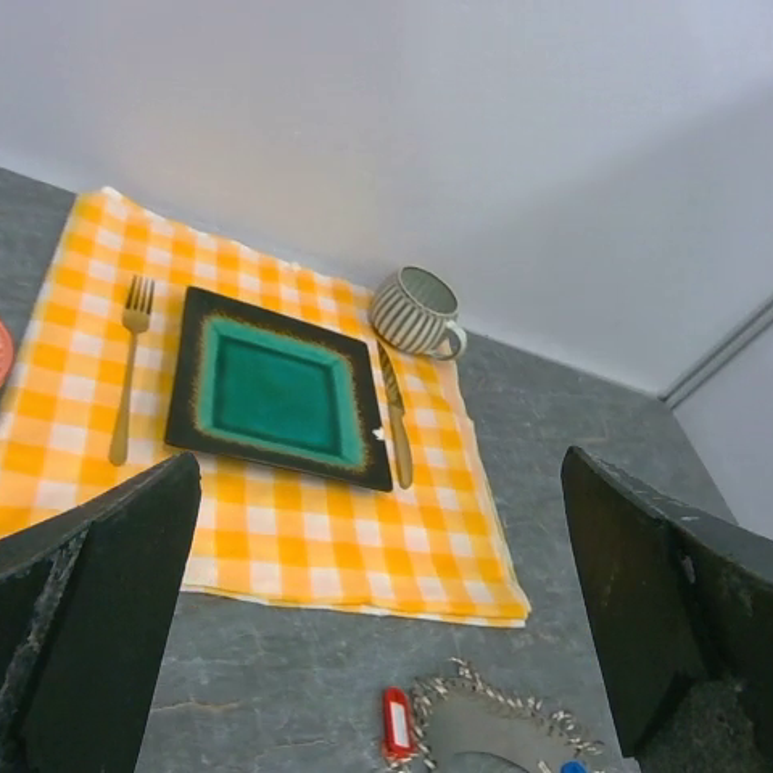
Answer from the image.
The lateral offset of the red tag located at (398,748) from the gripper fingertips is 9 millimetres to the right.
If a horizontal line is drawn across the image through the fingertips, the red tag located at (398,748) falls below it.
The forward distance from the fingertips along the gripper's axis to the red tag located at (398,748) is 5 millimetres.
